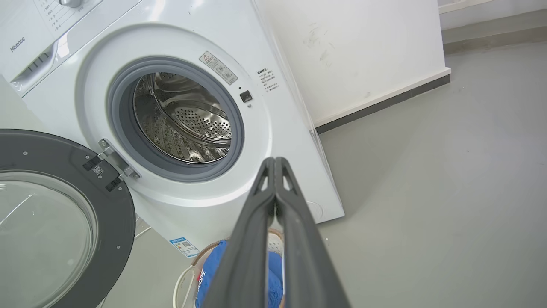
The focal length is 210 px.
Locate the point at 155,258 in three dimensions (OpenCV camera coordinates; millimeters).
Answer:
(-536, 490, 959)

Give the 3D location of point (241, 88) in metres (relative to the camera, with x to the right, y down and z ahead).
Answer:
(-0.066, -0.141, 0.465)

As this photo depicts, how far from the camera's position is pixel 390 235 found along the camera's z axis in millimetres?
571

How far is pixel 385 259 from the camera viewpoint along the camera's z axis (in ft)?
1.738

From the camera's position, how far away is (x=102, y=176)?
536 millimetres

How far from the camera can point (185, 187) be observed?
0.631 m

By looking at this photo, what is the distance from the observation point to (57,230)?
0.455 m

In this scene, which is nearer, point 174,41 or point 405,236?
point 174,41

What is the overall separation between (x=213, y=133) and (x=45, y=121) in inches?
21.30

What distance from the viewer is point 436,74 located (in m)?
0.964

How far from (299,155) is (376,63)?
28.35 inches

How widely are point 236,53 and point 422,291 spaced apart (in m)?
0.637

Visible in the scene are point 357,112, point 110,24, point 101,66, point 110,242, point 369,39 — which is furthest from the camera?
point 357,112

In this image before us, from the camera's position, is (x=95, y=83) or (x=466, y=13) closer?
(x=95, y=83)

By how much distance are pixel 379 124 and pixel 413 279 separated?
2.262ft

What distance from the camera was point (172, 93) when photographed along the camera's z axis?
0.874 m

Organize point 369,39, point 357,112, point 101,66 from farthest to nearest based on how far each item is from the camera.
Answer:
point 357,112 → point 369,39 → point 101,66

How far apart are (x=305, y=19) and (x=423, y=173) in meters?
0.753

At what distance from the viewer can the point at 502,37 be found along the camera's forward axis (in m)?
1.002

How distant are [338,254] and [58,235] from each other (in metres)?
0.694

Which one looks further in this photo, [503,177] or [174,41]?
[503,177]

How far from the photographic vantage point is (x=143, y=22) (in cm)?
39.2

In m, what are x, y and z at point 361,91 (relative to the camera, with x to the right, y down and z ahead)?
(0.441, -0.297, 1.024)
